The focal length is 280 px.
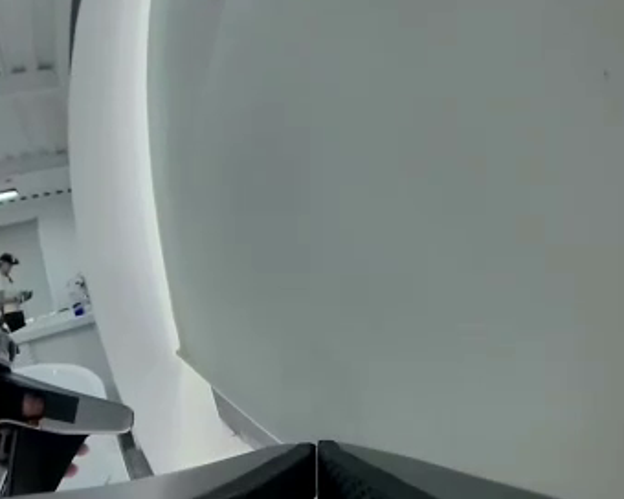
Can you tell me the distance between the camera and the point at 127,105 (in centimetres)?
51.9

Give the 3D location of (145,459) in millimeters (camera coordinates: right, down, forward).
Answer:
(-400, 475, 475)

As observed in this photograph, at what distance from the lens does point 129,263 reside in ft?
1.70

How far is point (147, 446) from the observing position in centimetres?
48.2

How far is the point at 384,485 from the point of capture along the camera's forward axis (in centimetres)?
5.9

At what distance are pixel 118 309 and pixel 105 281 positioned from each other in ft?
0.21

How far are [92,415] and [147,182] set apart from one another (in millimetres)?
511

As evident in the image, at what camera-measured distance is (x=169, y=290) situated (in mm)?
552

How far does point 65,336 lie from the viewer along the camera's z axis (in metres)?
0.97

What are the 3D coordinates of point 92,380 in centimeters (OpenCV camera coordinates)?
(-68.4, 37.3, 65.8)

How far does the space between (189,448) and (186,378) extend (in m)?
0.19

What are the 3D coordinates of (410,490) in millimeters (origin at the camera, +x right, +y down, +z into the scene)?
(27, 64, 55)

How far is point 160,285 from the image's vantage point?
1.812 ft

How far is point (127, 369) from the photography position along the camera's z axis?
49.3 cm

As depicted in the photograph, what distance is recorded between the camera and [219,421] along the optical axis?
23.59 inches

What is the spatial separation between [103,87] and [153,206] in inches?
11.52
